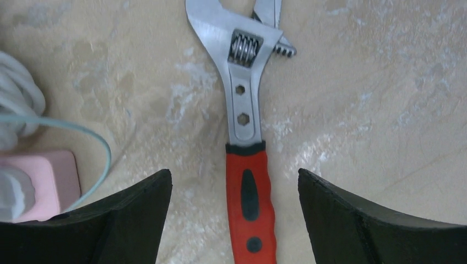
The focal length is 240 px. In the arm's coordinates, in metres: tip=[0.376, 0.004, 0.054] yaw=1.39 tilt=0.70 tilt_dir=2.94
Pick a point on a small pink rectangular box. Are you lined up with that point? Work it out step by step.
Small pink rectangular box: at (49, 167)
Where the gripper would land if lowered straight down: (234, 167)
Offset right in the image ≈ -0.121 m
Offset up in the image ≈ 0.004 m
Image right, in the arm's axes = (cos(yaw), sin(yaw)) = (cos(1.39), sin(1.39)) = (0.180, 0.984)
Image up, in the arm's axes = (-sin(yaw), cos(yaw)) = (-0.984, 0.180)
Move = offset right * image right + offset up * image up = -0.121 * (0.180, 0.984) + 0.004 * (-0.984, 0.180) = (-0.026, -0.118) m
Goal = tip + move = (0.376, 0.004) + (-0.026, -0.118) = (0.350, -0.114) m
Length of the move = sqrt((-0.026)^2 + (-0.118)^2) = 0.121 m
Lined up (within 0.02 m)? 0.121 >= 0.02, so no
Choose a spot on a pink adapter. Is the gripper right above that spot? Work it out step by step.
Pink adapter: at (39, 181)
Where the gripper would land if lowered straight down: (234, 167)
Offset right in the image ≈ -0.127 m
Offset up in the image ≈ -0.005 m
Image right, in the arm's axes = (cos(yaw), sin(yaw)) = (cos(1.39), sin(1.39)) = (0.180, 0.984)
Image up, in the arm's axes = (-sin(yaw), cos(yaw)) = (-0.984, 0.180)
Move = offset right * image right + offset up * image up = -0.127 * (0.180, 0.984) + (-0.005) * (-0.984, 0.180) = (-0.018, -0.126) m
Goal = tip + move = (0.376, 0.004) + (-0.018, -0.126) = (0.358, -0.122) m
Length of the move = sqrt((-0.018)^2 + (-0.126)^2) = 0.127 m
Lined up (within 0.02 m)? 0.127 >= 0.02, so no
